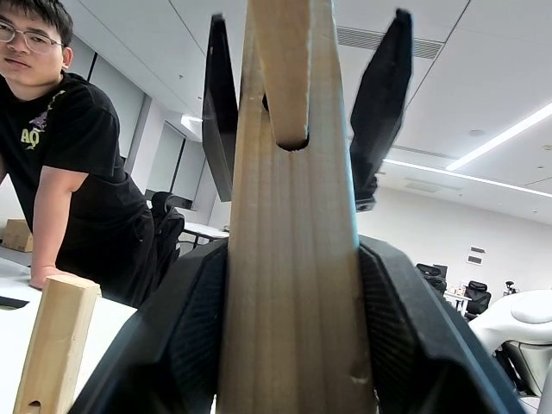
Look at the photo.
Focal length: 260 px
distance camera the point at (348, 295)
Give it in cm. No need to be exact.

7 cm

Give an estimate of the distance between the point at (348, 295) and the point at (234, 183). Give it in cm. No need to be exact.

5 cm

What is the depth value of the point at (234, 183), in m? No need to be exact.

0.09 m

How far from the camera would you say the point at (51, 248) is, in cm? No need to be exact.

72 cm

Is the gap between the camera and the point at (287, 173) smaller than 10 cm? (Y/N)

Y

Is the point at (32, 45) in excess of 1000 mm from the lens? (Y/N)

N

